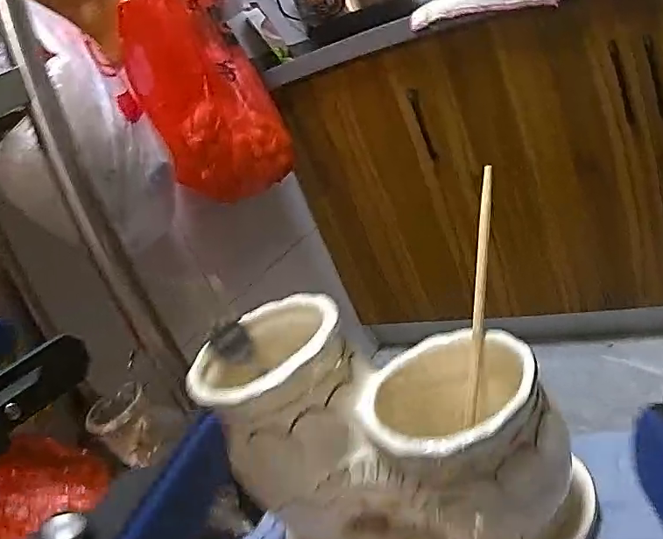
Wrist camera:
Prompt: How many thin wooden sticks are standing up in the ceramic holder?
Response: One

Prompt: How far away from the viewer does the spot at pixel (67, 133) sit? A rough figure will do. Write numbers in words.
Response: Four hundred seventy-two millimetres

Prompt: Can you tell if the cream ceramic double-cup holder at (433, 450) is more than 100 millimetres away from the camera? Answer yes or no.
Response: Yes

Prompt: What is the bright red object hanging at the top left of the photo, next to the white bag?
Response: It is a red plastic bag.

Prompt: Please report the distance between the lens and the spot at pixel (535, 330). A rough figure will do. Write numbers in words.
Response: One thousand one hundred sixty-five millimetres

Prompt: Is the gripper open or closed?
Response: The gripper is open, with its jaws spread apart.

